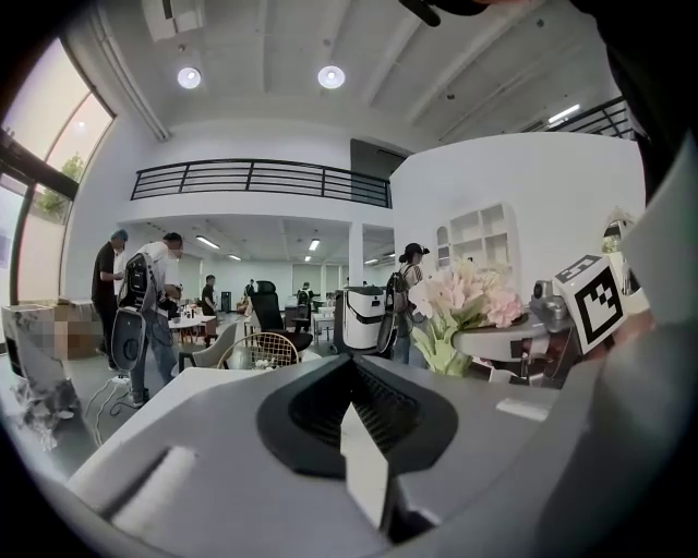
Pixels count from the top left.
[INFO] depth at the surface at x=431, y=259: 219.2 centimetres
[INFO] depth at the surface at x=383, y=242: 515.6 centimetres
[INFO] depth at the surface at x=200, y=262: 533.7 centimetres
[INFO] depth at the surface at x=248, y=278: 604.9 centimetres
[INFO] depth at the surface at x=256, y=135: 284.4 centimetres
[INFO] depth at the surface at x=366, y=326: 216.8 centimetres
